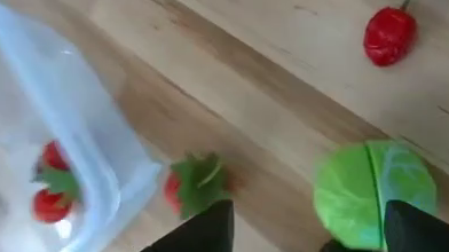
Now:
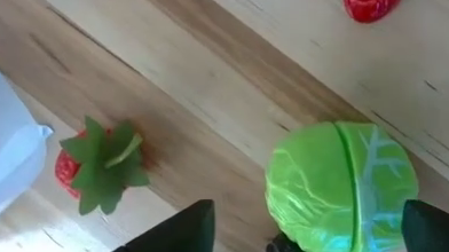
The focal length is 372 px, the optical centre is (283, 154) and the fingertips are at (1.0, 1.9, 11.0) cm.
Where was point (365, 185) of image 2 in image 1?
[384, 182]
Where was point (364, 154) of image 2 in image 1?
[383, 160]
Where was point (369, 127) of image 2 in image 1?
[389, 142]
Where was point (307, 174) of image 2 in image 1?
[340, 176]
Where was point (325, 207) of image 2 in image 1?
[355, 201]
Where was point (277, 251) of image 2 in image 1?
out of view
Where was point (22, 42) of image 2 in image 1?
[145, 103]
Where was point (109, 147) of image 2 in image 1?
[200, 172]
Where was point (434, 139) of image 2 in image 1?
out of view
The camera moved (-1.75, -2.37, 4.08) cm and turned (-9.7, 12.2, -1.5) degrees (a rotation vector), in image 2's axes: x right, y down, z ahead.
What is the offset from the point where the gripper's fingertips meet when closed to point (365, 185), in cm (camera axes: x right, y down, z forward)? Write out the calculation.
Same point in image 1: (384, 182)
Lens distortion: small
Without the rotation = (384, 182) rotated by (9.7, -12.2, 1.5) degrees = (302, 120)
Disparity in y = 120 - 185 = -65 px
Pixels from centre = 120 - 154 = -34 px
Depth = (focal length × move down - pixels from centre × move ahead) / disparity = (372 × (-2.37) - (-34) × 4.08) / (-65) = (-881.64 - (-138.72)) / (-65) = -742.92 / (-65) = 11.4 cm
Right of the camera = (x - centre x) × depth / focal length = (365 - 283) × 11.4 / 372 = 2.5 cm
Down from the camera = (y - centre y) × depth / focal length = (185 - 154) × 11.4 / 372 = 1.0 cm
Offset = (right, down, depth) - fingertips = (2.5, 1.0, 11.4) - (1.0, 1.9, 11.0) = (1.5, -0.9, 0.4) cm
Would the fingertips close on that exact spot? maybe
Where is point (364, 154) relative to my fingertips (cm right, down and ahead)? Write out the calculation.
Same point in image 1: (383, 160)
Lens distortion: small
Without the rotation = (383, 160) rotated by (9.7, -12.2, 1.5) degrees = (303, 99)
Disparity in x = 303 - 364 = -61 px
Pixels from centre = 303 - 283 = 20 px
Depth = (focal length × move right - pixels from centre × move ahead) / disparity = (372 × (-1.75) - 20 × 4.08) / (-61) = (-651 - 81.6) / (-61) = -732.6 / (-61) = 12.0 cm
Right of the camera = (x - centre x) × depth / focal length = (364 - 283) × 12.0 / 372 = 2.6 cm
Down from the camera = (y - centre y) × depth / focal length = (154 - 154) × 12.0 / 372 = 0.0 cm
Offset = (right, down, depth) - fingertips = (2.6, 0.0, 12.0) - (1.0, 1.9, 11.0) = (1.6, -1.9, 1.0) cm
Would the fingertips close on that exact spot? no
